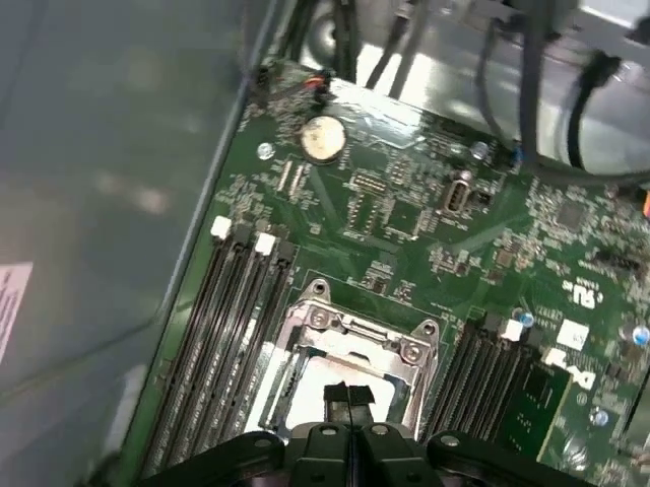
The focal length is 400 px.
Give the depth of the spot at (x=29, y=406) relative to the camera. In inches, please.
I'd estimate 4.4 in.
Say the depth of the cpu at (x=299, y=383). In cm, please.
It's 18.8 cm away.
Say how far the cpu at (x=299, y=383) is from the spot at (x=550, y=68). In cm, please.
20.1 cm or so.
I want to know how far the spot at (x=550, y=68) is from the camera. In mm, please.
The spot at (x=550, y=68) sits about 202 mm away.
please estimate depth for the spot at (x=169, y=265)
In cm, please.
Close to 17.7 cm.
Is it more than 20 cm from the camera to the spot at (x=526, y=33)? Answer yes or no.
No
